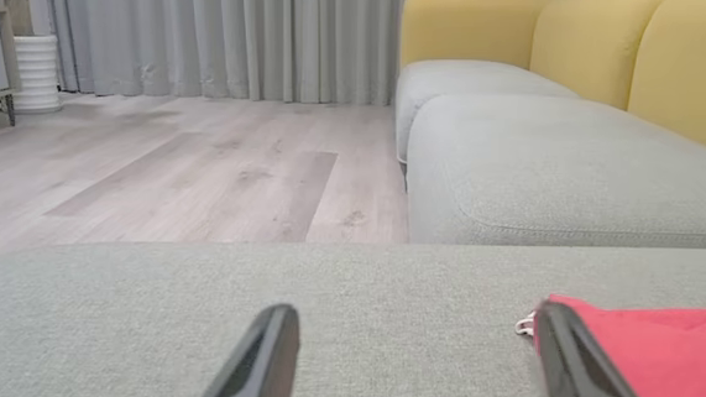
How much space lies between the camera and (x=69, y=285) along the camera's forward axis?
43.4cm

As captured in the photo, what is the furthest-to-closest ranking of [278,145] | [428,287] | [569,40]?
[278,145]
[569,40]
[428,287]

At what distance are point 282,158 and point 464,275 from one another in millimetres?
2012

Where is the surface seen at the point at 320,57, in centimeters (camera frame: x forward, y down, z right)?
(379.1, -83.7, -18.2)

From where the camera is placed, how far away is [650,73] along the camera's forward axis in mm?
1542

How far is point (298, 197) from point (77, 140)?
4.023 ft

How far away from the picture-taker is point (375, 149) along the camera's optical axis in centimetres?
262.7

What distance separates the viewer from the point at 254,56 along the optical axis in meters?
3.817

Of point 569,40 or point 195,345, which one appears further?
point 569,40

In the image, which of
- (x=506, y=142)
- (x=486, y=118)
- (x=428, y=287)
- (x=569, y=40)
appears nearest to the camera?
(x=428, y=287)

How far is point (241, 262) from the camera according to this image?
1.531ft

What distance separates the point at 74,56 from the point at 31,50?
2.678 ft

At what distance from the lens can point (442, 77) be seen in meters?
2.120

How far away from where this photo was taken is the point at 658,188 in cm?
75.8

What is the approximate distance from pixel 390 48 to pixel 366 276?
3.449 meters

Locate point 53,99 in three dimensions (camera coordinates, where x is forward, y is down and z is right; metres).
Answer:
(3.218, -0.481, -1.477)

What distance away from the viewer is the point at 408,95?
205.1 cm

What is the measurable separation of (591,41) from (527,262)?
173.8 cm

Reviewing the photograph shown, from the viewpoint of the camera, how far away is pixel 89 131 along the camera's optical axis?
9.168 feet

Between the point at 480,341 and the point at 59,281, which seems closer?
the point at 480,341

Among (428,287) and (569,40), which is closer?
(428,287)

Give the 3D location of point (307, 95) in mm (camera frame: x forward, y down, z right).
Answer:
(3863, -621, -270)

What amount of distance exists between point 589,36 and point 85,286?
6.376 feet
